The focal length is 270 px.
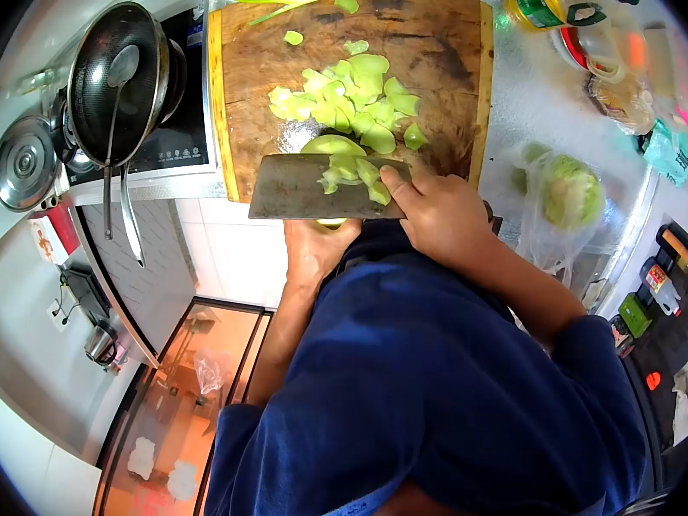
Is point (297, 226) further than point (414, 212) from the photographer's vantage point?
Yes

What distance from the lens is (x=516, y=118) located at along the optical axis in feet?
1.248

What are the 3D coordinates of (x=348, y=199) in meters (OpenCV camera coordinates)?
(0.005, -0.064, 0.285)

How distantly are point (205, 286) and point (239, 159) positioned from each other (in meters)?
1.642

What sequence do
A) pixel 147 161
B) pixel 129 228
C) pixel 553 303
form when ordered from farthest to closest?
pixel 147 161
pixel 129 228
pixel 553 303

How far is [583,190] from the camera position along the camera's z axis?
31.1 cm

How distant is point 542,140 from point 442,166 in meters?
0.250

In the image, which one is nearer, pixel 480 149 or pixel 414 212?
pixel 414 212

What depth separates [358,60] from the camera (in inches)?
12.95

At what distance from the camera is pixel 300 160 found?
310 mm

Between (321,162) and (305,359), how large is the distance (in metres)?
0.239

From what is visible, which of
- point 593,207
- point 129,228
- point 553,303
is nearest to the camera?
point 553,303

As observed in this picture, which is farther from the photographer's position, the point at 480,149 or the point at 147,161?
the point at 147,161

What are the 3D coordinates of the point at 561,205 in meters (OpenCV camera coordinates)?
(0.410, -0.097, 0.365)

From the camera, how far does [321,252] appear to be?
0.330 metres

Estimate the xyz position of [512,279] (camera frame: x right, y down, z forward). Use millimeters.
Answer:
(191, 25, 255)

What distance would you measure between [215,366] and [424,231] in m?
1.470

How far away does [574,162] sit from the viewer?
0.329 m

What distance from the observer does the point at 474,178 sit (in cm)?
42.6

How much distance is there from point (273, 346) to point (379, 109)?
39.4 cm

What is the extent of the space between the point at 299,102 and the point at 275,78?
63 millimetres

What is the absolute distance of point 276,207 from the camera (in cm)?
26.7

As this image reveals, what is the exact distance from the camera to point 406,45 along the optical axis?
305 mm
